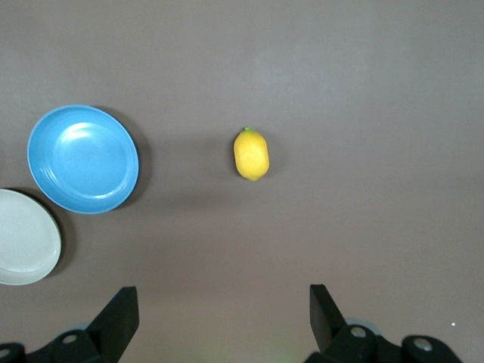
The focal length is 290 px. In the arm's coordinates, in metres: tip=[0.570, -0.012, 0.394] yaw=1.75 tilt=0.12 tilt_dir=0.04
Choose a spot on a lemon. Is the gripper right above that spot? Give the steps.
Lemon: at (251, 153)
Going straight down, the gripper lands at: (238, 169)
Error right in the image ≈ 0.022 m
Error up in the image ≈ 0.031 m
Image right, in the arm's axes = (cos(yaw), sin(yaw)) = (cos(1.75), sin(1.75)) = (-0.178, 0.984)
Image up, in the arm's axes = (-sin(yaw), cos(yaw)) = (-0.984, -0.178)
Move = error right × image right + error up × image up = 0.022 × (-0.178, 0.984) + 0.031 × (-0.984, -0.178) = (-0.034, 0.016) m
Target = tip + move = (0.570, -0.012) + (-0.034, 0.016) = (0.536, 0.004) m
Length of the move = √((-0.034)² + 0.016²) = 0.038 m
Lined up (within 0.02 m)? 0.038 ≥ 0.02, so no
